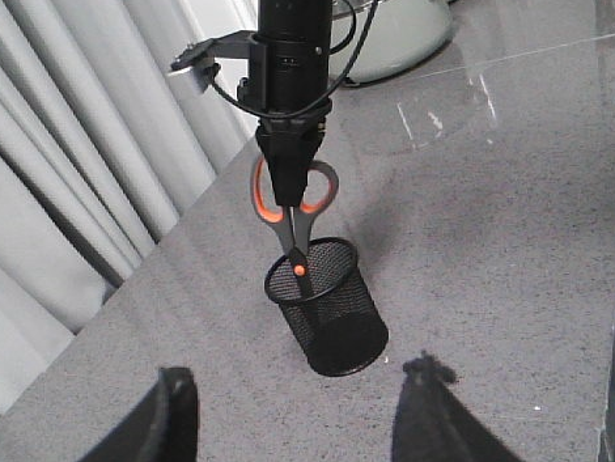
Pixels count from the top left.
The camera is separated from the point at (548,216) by 66.4 cm.
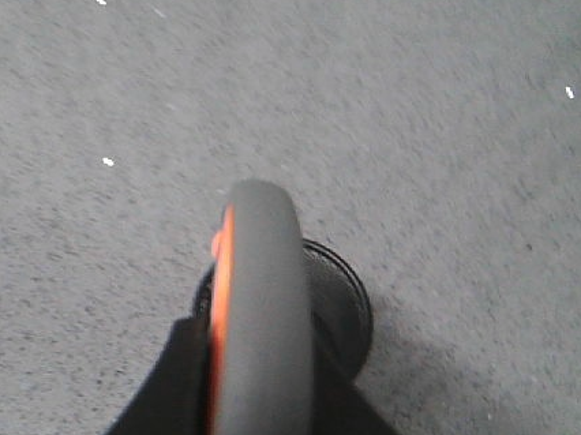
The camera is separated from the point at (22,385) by 39.2 cm.
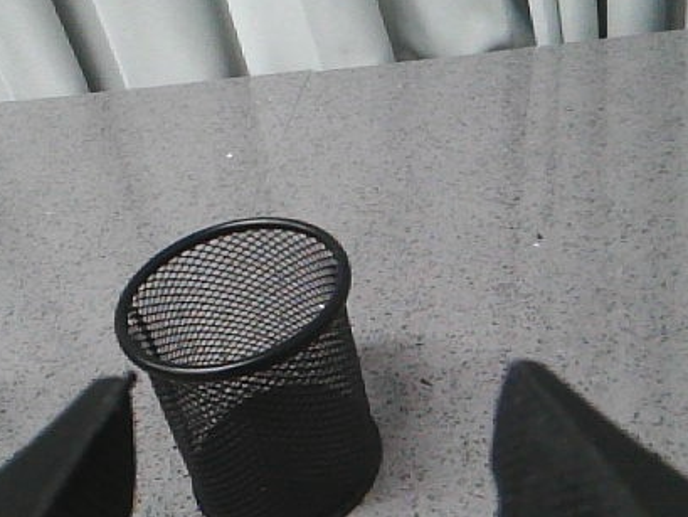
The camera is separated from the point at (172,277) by 33.3 cm.
